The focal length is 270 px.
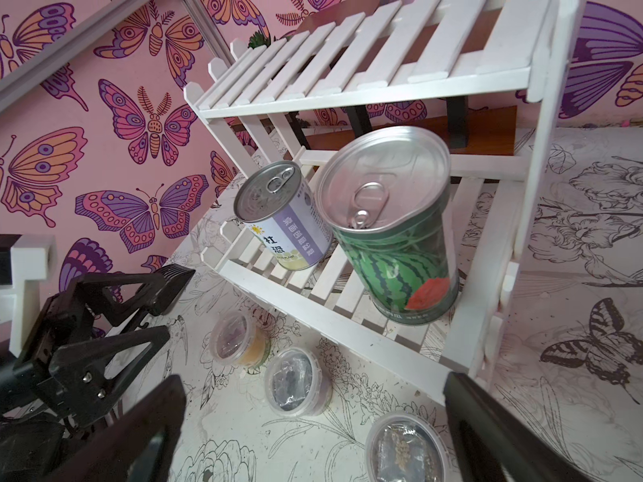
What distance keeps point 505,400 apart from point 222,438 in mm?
347

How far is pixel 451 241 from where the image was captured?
6.37 inches

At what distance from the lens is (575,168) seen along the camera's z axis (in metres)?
0.370

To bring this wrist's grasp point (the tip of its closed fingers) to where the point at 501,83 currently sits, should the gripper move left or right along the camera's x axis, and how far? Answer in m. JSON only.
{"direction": "right", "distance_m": 0.081}

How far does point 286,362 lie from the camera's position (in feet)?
1.068

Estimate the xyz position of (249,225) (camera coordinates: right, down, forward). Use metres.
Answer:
(-0.066, -0.014, 0.246)

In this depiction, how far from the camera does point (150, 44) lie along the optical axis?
23.76 inches

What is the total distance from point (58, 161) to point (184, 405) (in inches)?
26.80

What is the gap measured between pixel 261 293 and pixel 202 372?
0.828 ft

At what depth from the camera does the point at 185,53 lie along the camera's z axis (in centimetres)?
66.1

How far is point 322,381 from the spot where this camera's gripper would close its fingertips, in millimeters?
246

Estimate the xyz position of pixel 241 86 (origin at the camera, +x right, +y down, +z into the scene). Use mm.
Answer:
(-75, -134, 249)

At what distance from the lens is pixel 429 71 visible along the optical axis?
133 millimetres

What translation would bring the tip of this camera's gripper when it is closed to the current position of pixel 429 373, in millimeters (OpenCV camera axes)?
(74, 34, 91)

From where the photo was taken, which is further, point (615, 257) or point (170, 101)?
point (170, 101)

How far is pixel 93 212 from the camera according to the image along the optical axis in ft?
1.950

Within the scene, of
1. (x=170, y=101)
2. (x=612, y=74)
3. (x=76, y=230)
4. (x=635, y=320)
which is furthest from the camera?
(x=170, y=101)

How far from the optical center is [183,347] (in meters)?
0.490

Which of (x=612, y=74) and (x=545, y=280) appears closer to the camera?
(x=545, y=280)

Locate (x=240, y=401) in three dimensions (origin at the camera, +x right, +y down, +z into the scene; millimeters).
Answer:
(-117, 213, 389)

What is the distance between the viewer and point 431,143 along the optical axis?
0.149 meters

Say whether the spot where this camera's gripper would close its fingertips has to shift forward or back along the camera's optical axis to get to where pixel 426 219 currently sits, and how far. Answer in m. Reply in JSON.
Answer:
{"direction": "forward", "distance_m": 0.036}

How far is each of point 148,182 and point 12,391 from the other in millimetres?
545

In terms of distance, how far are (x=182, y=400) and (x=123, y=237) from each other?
2.317 ft

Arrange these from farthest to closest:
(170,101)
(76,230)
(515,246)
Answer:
(170,101), (76,230), (515,246)

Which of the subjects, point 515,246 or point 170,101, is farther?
point 170,101

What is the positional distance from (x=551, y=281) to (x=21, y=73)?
853 mm
